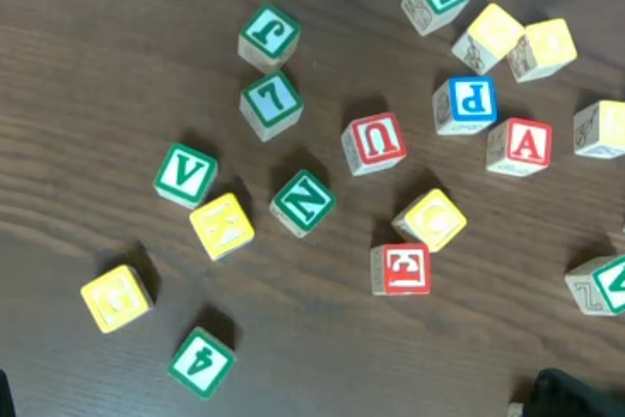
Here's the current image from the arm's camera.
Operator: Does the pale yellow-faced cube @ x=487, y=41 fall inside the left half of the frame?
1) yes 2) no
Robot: 2
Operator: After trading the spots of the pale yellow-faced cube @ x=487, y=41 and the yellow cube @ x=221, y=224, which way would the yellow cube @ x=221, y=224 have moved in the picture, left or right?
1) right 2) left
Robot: 1
